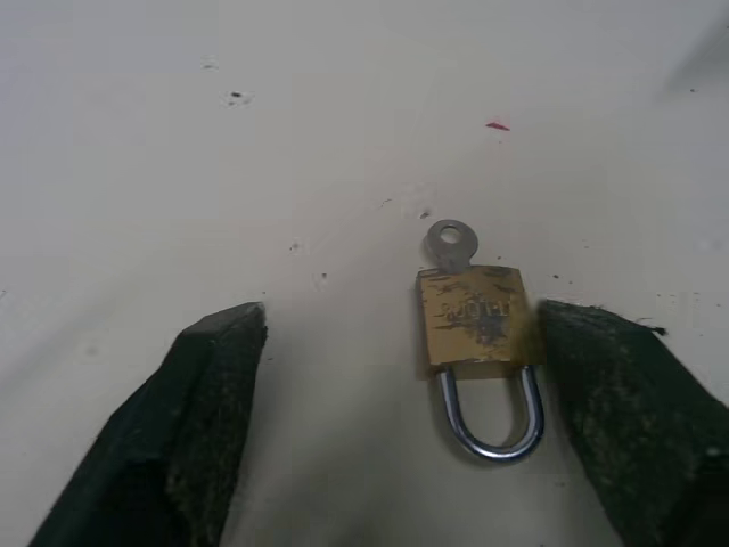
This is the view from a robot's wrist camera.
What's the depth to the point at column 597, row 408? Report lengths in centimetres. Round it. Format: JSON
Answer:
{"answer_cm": 8}
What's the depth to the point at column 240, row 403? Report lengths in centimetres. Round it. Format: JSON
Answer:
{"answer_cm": 9}
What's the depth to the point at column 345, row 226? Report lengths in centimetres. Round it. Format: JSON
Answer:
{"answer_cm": 12}
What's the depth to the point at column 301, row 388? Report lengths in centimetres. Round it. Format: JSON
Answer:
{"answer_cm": 10}
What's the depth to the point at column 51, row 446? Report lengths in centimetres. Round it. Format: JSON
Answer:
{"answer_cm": 9}
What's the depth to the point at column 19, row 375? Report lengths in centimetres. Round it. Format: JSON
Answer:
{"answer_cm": 10}
